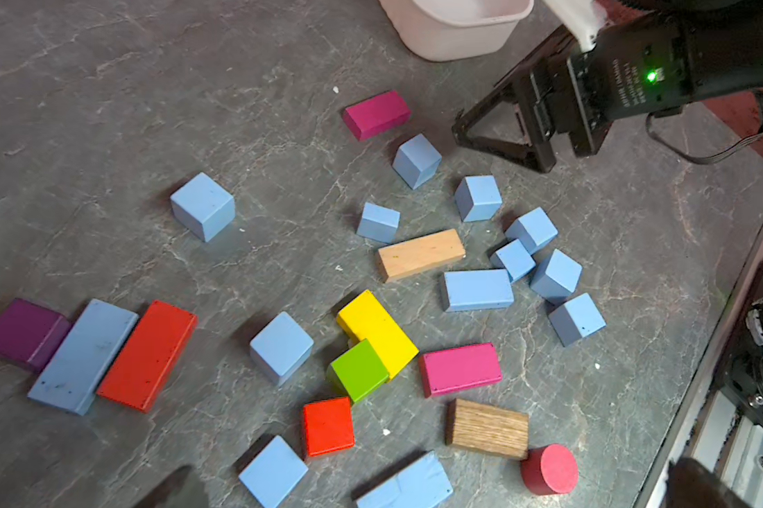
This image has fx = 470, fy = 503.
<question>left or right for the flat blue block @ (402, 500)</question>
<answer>Left.</answer>
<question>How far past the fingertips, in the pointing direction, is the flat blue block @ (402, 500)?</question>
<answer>5.2 in.</answer>
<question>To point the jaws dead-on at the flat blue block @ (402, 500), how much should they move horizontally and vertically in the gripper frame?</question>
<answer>0.9 in left, 7.9 in down.</answer>
